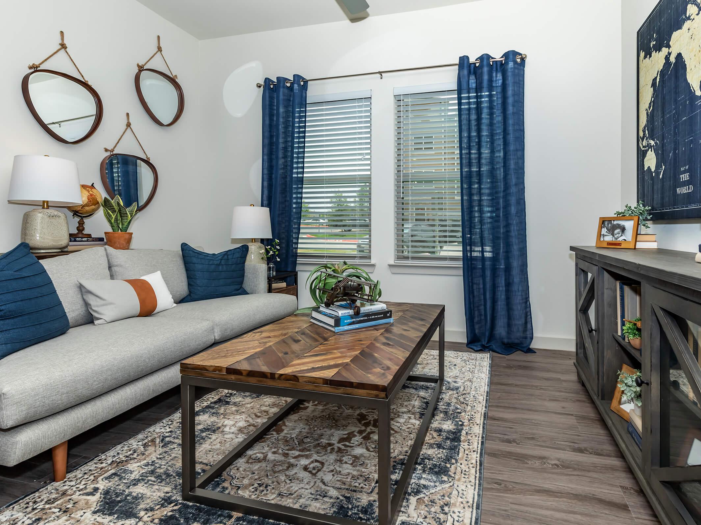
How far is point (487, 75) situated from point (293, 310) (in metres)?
2.30

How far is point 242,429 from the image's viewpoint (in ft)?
6.42

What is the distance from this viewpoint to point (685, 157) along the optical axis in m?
1.91

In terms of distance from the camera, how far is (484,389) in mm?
2414

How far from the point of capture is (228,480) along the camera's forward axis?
155cm

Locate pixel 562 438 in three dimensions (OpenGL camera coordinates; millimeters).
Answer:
(922, -767, -1843)

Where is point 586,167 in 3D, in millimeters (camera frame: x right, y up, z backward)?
(1758, 709, -3144)

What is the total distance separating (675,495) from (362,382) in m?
0.92

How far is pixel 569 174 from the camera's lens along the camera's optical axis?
3184 mm

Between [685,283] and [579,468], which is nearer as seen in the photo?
[685,283]

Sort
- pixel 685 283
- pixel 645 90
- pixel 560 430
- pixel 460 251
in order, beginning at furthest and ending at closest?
pixel 460 251 > pixel 645 90 > pixel 560 430 > pixel 685 283

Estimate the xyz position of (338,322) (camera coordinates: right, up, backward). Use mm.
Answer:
(-51, -256, -1840)

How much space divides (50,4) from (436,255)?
123 inches

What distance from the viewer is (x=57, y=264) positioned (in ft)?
7.53

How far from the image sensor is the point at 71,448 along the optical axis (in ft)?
5.94

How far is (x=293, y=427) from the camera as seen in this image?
76.7 inches

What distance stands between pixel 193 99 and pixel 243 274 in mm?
1900

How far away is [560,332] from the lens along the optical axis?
330cm

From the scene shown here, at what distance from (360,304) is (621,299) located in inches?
45.2

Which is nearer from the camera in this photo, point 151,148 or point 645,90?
point 645,90

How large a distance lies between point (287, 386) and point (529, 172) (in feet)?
9.05

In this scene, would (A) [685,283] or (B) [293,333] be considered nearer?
(A) [685,283]

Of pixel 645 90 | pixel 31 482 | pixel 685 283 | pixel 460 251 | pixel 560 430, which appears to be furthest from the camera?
pixel 460 251
